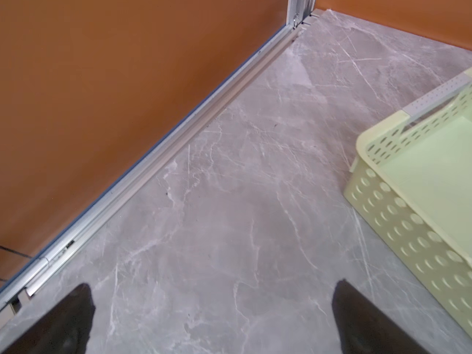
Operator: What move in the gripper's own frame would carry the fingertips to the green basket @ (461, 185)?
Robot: 0.265 meters to the right / 0.057 meters down / 0.160 meters forward
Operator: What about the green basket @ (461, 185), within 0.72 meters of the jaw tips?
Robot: Yes
